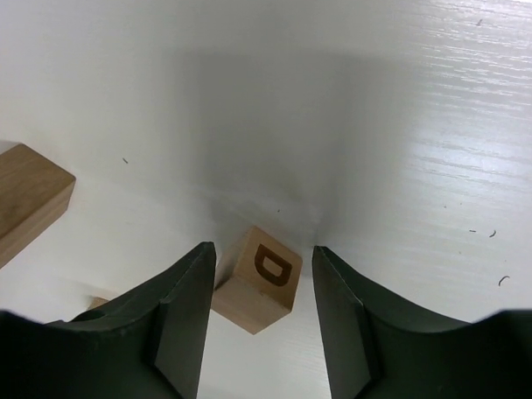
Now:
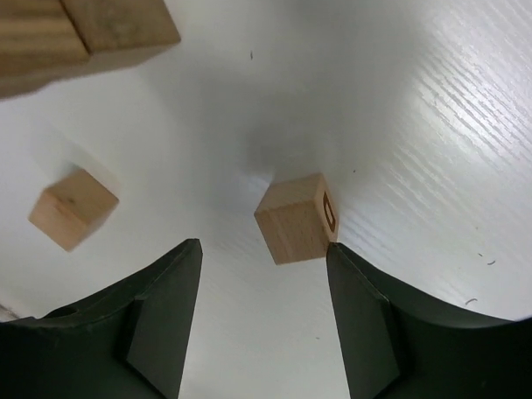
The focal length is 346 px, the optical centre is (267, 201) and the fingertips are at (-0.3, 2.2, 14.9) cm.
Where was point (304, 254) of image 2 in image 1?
[266, 318]
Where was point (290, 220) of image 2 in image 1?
[230, 296]
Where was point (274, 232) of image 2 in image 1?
[229, 312]
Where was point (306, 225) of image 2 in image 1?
[246, 294]
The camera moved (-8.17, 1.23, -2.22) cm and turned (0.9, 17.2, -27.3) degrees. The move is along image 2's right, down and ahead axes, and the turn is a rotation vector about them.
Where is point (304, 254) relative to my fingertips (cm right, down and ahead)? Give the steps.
Same point in image 1: (266, 318)
Lens distortion: small
Without the rotation = (266, 318) rotated by (-0.9, -17.2, 27.3) degrees = (102, 292)
Parallax in x = 102 - 304 = -202 px
Pixels from centre = 102 - 267 = -165 px
Depth = (focal length * move right - pixels from centre * move ahead) / parallax = (346 * (-8.17) - (-165) * (-2.22)) / (-202) = (-2826.82 - 366.3) / (-202) = -3193.12 / (-202) = 15.8 cm
Right of the camera = (x - centre x) * depth / focal length = (304 - 267) * 15.8 / 346 = 1.7 cm
Down from the camera = (y - centre y) * depth / focal length = (254 - 201) * 15.8 / 346 = 2.4 cm
From the fingertips = (right, down, depth) - fingertips = (1.7, 2.4, 15.8) - (-0.3, 2.2, 14.9) = (2.0, 0.2, 0.9) cm
Between the fingers? maybe
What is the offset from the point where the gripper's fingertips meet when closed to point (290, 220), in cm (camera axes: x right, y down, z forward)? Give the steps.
Same point in image 1: (230, 296)
Lens distortion: small
Without the rotation = (230, 296) rotated by (-0.9, -17.2, 27.3) degrees = (75, 255)
Parallax in x = 75 - 290 = -215 px
Pixels from centre = 75 - 267 = -192 px
Depth = (focal length * move right - pixels from centre * move ahead) / parallax = (346 * (-8.17) - (-192) * (-2.22)) / (-215) = (-2826.82 - 426.24) / (-215) = -3253.06 / (-215) = 15.1 cm
Right of the camera = (x - centre x) * depth / focal length = (290 - 267) * 15.1 / 346 = 1.0 cm
Down from the camera = (y - centre y) * depth / focal length = (220 - 201) * 15.1 / 346 = 0.8 cm
From the fingertips = (right, down, depth) - fingertips = (1.0, 0.8, 15.1) - (-0.3, 2.2, 14.9) = (1.3, -1.4, 0.2) cm
Between the fingers? maybe
